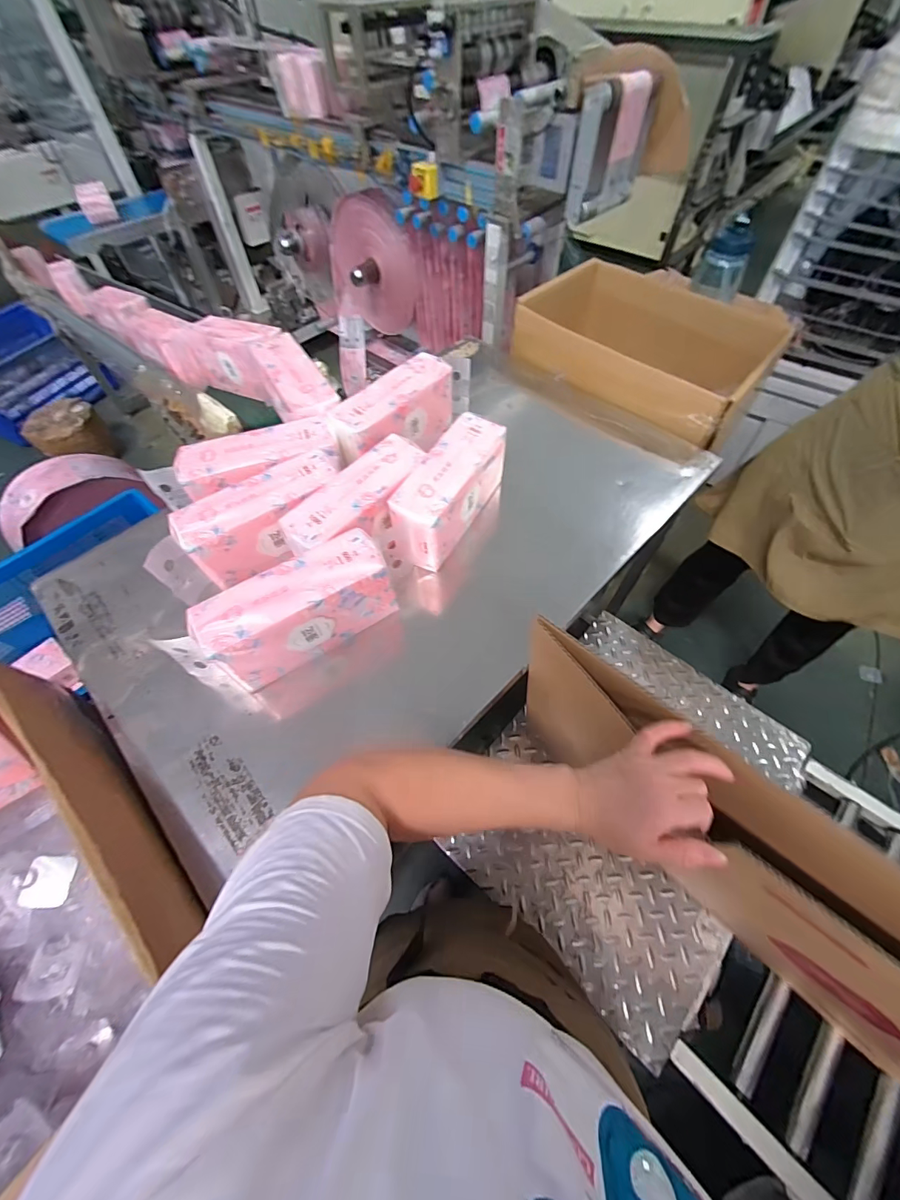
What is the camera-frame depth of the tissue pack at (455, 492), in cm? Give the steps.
Opposite edges: (506, 428), (408, 558)
True size across the line of sight ≈ 28.0 cm
Apparent size = √((506 − 408)² + (558 − 428)²) = 163 px
Focal length ≈ 420 px
Depth = focal length × true size ÷ apparent size = 420 × 28.0 ÷ 163 = 72.1 cm
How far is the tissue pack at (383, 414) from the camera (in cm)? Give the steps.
Opposite edges: (339, 447), (452, 378)
True size across the line of sight ≈ 25.9 cm
Apparent size = √((452 − 339)² + (447 − 378)²) = 132 px
Depth = focal length × true size ÷ apparent size = 420 × 25.9 ÷ 132 = 82.4 cm
